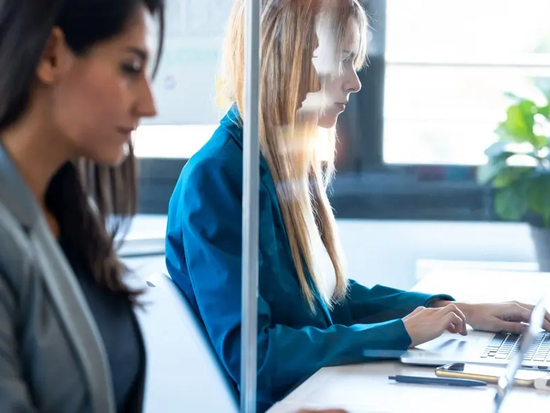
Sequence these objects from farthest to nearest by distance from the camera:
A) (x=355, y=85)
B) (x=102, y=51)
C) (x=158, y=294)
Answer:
(x=355, y=85) → (x=158, y=294) → (x=102, y=51)

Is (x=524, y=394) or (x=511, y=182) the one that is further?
(x=511, y=182)

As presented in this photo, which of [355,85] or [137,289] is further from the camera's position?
[355,85]

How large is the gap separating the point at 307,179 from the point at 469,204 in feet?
3.20

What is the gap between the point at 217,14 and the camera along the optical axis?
1.13 meters

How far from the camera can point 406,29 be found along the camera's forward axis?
2305mm

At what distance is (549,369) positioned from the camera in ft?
4.14

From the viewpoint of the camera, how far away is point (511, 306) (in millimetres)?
1535

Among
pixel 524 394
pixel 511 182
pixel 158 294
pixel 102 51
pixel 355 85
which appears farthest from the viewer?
pixel 511 182

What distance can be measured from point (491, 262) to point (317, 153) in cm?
86

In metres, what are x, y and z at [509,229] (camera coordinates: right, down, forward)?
(0.59, 0.06, 2.23)

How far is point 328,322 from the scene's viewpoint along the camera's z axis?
1477mm

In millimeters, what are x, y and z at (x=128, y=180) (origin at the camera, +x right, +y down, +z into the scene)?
(-141, -25, 855)

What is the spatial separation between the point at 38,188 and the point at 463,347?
840mm

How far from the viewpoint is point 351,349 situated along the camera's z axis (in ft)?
4.31

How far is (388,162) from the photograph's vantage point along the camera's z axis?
2.29 m

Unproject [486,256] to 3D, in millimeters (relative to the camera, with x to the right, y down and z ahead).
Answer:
(544, 128, 2272)

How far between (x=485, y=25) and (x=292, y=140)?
1139 mm

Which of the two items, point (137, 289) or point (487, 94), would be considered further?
point (487, 94)

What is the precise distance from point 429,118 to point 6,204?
177 cm

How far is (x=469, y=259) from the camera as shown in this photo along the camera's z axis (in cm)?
227

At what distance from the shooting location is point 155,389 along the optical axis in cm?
98

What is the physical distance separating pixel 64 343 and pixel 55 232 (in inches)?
3.8
